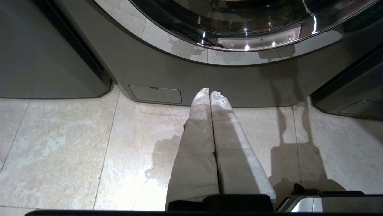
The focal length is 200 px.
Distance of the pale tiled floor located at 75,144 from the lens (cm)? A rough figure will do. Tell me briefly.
It's 71 centimetres away.

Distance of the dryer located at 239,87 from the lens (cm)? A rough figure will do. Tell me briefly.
It's 59 centimetres away.

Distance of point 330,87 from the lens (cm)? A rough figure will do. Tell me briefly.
It's 66 centimetres away.

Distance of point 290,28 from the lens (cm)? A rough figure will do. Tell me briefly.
It's 37 centimetres away.

